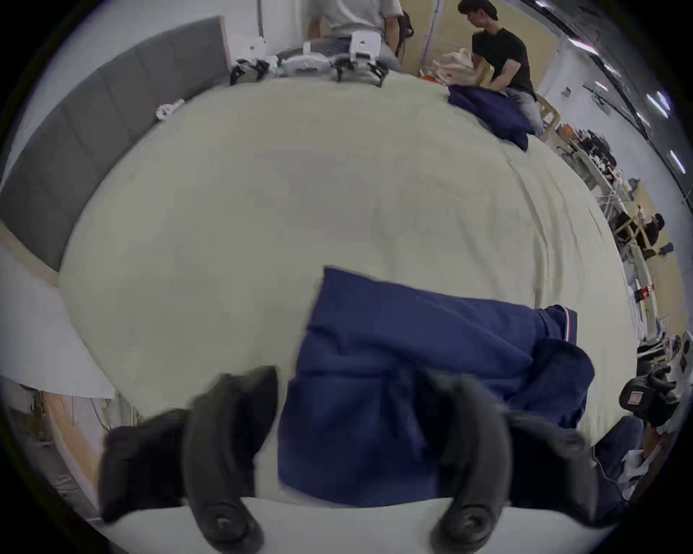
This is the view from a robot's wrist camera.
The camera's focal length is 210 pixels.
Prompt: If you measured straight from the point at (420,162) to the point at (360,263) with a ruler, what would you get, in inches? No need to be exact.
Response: 8 inches.

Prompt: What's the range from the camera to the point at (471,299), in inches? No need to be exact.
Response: 7 inches.

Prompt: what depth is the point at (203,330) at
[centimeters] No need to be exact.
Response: 16 centimeters.

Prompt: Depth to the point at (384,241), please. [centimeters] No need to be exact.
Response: 21 centimeters.

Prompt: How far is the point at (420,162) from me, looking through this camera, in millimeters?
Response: 272 millimeters.

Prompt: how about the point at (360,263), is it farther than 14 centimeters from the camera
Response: Yes.

